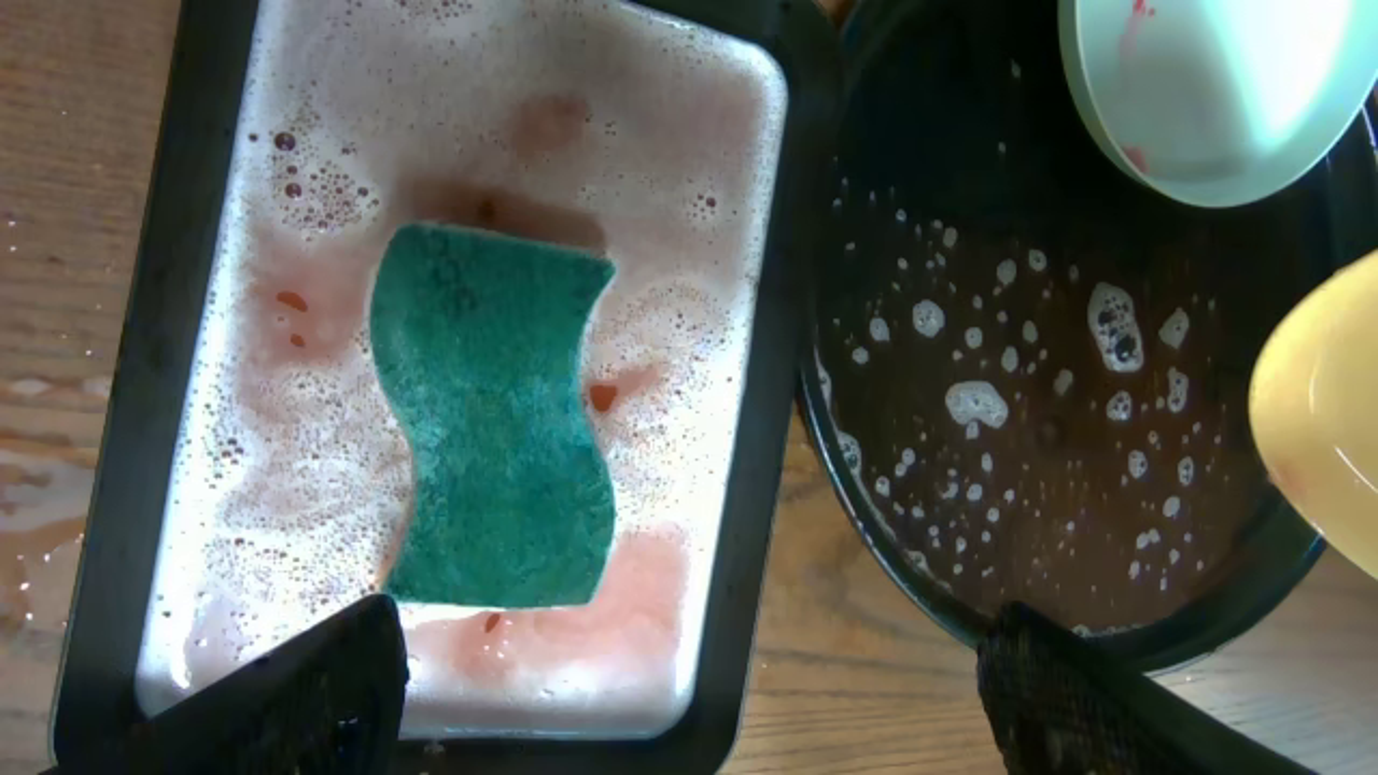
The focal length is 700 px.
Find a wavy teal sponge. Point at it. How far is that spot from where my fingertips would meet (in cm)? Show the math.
Where the fingertips would meet: at (688, 636), depth ≈ 9.5 cm
Wavy teal sponge: at (485, 298), depth ≈ 21.0 cm
Forward = object depth − fingertip depth = 21.0 − 9.5 = 11.5 cm
Right of the fingertips ≈ -6.2 cm
Down from the fingertips ≈ -6.1 cm
Straight-line distance = √(forward² + right² + down²) = √(11.5² + (-6.2)² + (-6.1)²) = 14.4 cm
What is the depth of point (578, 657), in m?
0.25
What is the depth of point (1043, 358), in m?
0.31
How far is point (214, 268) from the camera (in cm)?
20.7
